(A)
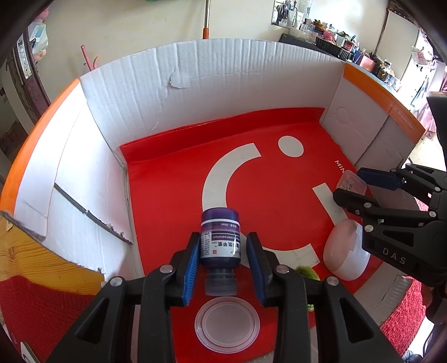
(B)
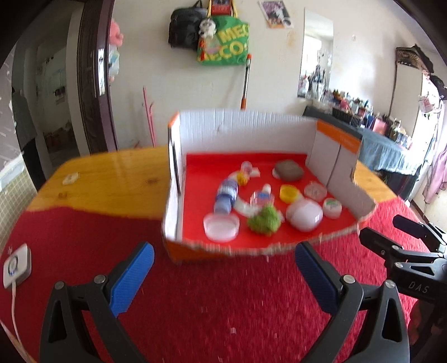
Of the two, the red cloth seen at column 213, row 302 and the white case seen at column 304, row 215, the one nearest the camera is the red cloth.
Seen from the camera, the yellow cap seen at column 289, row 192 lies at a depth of 26.1 centimeters.
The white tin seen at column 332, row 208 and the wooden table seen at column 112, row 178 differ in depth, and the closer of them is the white tin.
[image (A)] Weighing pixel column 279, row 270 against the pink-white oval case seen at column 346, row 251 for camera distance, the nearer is pixel column 279, row 270.
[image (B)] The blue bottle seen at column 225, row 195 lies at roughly 22.5 centimeters from the camera.
